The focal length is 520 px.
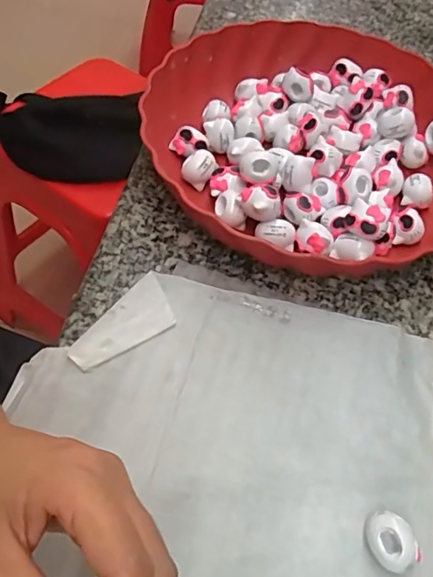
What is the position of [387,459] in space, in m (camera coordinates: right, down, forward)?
(0.089, 0.088, 0.274)

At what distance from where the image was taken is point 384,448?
0.911ft

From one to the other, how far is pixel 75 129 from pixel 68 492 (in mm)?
658

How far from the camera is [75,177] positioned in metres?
0.718

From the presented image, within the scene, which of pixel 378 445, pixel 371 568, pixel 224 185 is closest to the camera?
pixel 371 568

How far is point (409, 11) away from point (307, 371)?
1.520ft

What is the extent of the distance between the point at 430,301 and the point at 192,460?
18.5cm

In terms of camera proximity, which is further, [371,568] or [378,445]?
[378,445]

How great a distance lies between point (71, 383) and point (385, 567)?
17.8 cm

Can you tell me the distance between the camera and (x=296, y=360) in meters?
0.299

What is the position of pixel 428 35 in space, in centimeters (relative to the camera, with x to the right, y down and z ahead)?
(21.8, -26.0, 54.0)

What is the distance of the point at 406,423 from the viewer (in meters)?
0.286

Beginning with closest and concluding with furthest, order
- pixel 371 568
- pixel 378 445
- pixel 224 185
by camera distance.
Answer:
pixel 371 568, pixel 378 445, pixel 224 185

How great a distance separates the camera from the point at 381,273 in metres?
0.349

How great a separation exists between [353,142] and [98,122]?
1.469 feet

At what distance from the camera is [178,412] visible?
0.275 meters

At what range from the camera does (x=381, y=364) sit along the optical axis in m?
0.303

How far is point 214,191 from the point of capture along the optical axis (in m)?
0.358

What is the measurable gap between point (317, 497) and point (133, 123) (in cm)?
58.8

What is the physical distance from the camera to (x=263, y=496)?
0.843ft

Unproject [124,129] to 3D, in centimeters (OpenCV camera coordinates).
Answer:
(-12.6, -21.9, 71.8)
